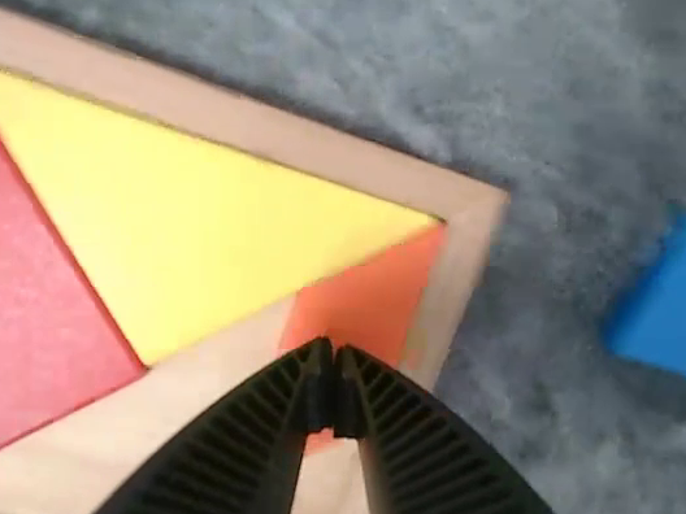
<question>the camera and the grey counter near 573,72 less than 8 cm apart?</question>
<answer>no</answer>
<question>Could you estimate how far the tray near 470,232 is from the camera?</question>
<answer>It's about 13.1 cm away.</answer>
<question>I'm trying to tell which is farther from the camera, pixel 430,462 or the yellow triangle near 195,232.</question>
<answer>the yellow triangle near 195,232</answer>
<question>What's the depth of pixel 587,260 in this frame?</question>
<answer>I'd say 14.1 cm.</answer>
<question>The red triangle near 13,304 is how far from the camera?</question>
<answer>The depth is 13.4 cm.</answer>
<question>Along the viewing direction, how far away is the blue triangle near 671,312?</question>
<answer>13.6 cm or so.</answer>
